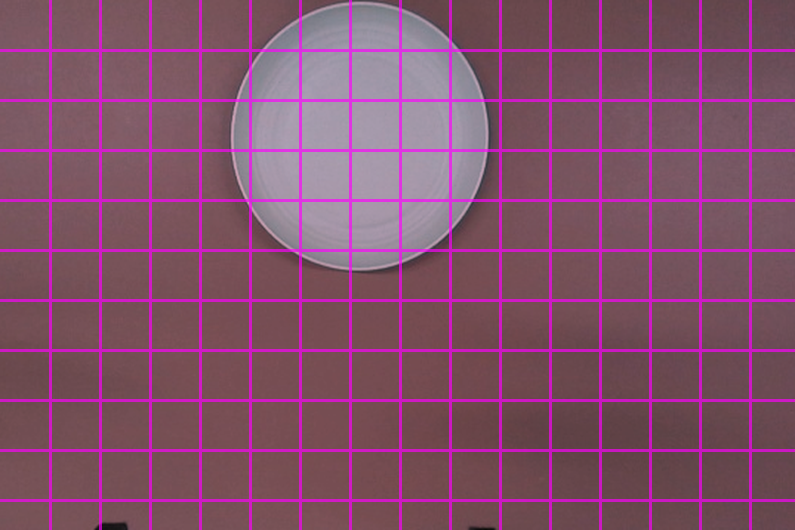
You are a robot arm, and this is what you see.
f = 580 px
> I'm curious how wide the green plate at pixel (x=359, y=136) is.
~23.1 centimetres
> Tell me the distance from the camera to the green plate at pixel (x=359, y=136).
~52.5 centimetres
